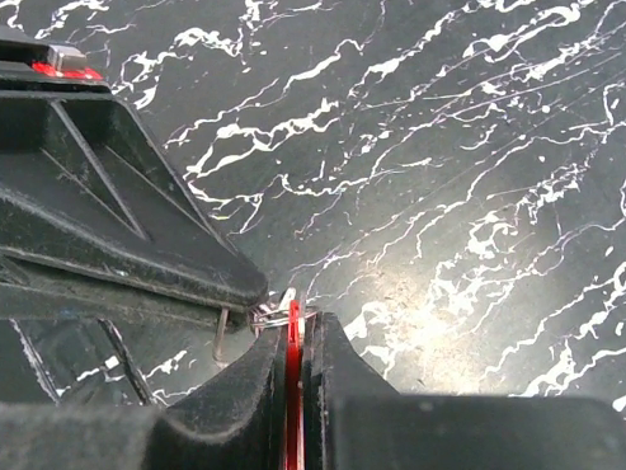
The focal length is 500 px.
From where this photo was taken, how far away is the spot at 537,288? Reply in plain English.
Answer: Its depth is about 43.2 cm.
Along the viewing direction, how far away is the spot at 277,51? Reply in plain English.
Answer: I'd estimate 49.3 cm.
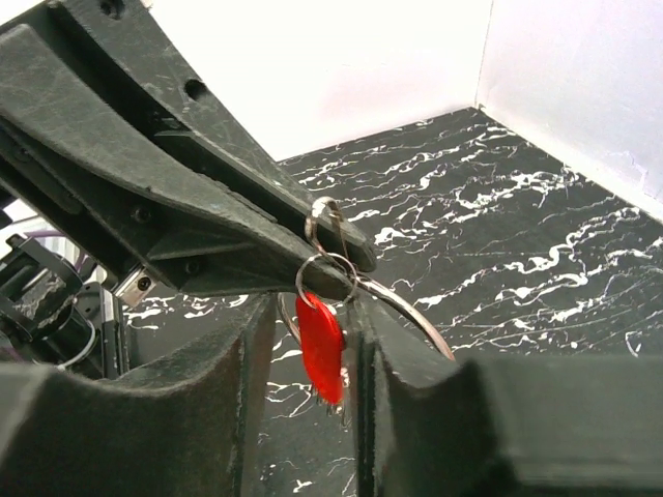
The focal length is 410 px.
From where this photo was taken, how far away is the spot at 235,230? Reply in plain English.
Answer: Its depth is about 13.3 cm.
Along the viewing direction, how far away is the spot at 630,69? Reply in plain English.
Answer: I'd estimate 56.2 cm.
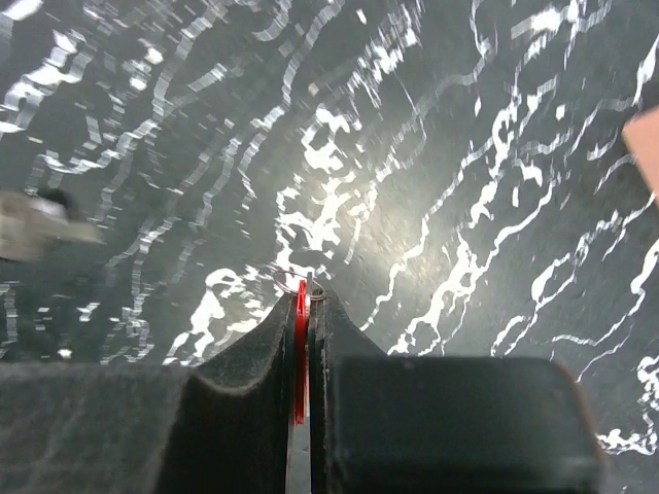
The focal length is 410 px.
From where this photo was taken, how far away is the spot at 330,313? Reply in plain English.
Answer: Its depth is about 11.4 cm.
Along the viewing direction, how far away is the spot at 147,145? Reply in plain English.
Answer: I'd estimate 28.0 cm.
